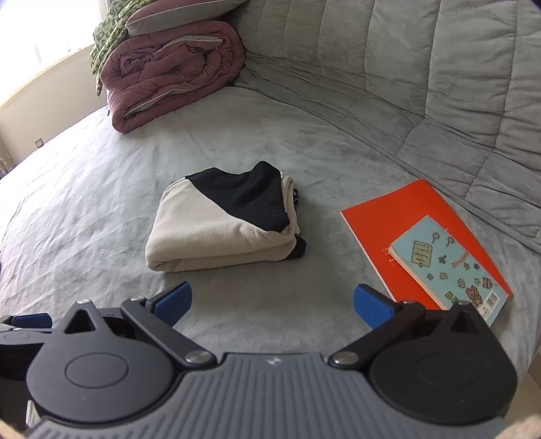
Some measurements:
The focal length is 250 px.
Is a blue notebook in the frame? Reply YES or NO.
YES.
Looking at this photo, is pixel [335, 348] farther from the camera than pixel [455, 77]? Reply YES or NO.
NO.
Distance of pixel [280, 99] from the lens? Answer in cm. Round it. Spell it out.
Sixty centimetres.
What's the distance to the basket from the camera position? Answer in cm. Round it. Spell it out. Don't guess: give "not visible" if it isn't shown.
not visible
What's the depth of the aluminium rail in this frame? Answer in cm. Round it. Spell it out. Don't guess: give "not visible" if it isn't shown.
not visible
